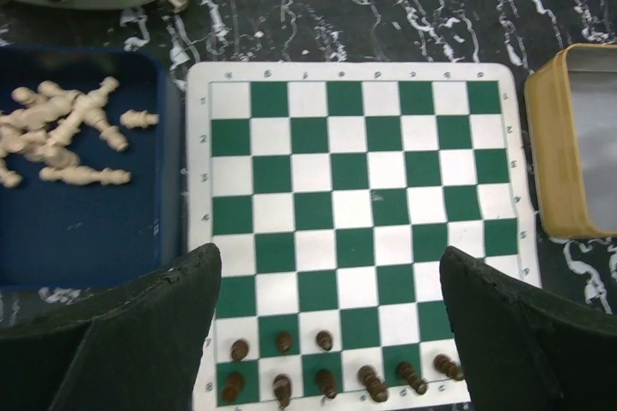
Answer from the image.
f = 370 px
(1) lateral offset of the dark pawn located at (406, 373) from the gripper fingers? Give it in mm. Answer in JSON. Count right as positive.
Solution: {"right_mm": 66}
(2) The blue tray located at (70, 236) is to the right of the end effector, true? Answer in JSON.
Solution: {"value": false}
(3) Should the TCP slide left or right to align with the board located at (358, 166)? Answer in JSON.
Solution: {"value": "right"}
